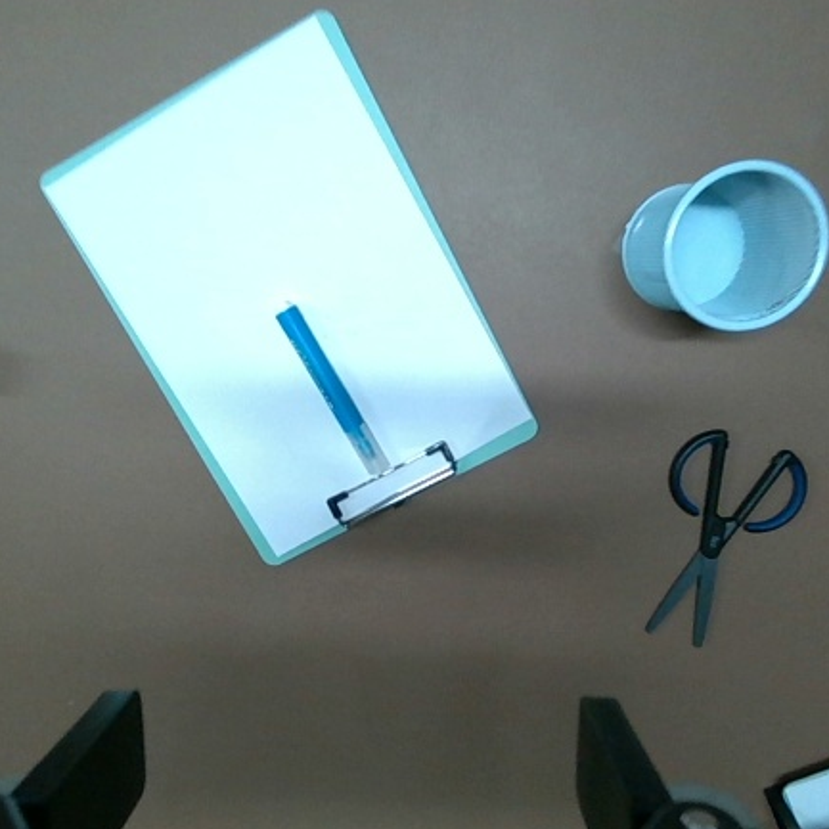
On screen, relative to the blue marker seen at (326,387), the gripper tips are lower.
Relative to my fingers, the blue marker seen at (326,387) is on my left.
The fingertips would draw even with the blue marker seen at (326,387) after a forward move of 34.8 cm.
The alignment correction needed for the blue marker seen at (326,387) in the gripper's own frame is 4.7 cm left and 5.9 cm up.
